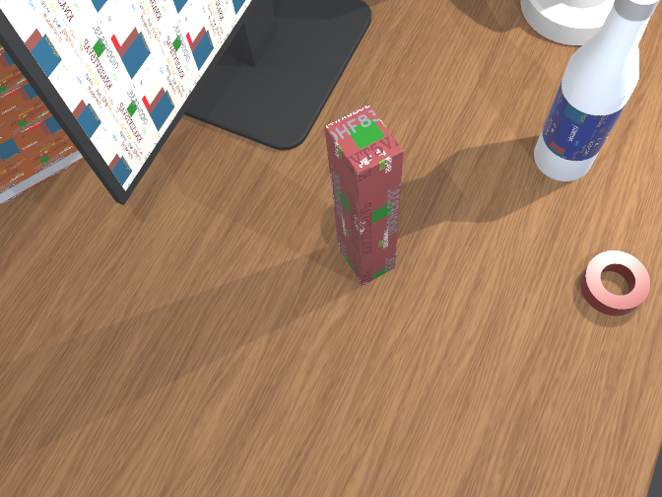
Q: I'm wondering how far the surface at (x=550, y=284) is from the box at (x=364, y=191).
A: 25.4 centimeters
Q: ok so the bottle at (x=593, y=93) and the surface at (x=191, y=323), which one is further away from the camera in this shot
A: the surface at (x=191, y=323)
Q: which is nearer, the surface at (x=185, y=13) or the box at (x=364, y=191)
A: the box at (x=364, y=191)
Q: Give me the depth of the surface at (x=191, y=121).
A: 75.0 centimeters
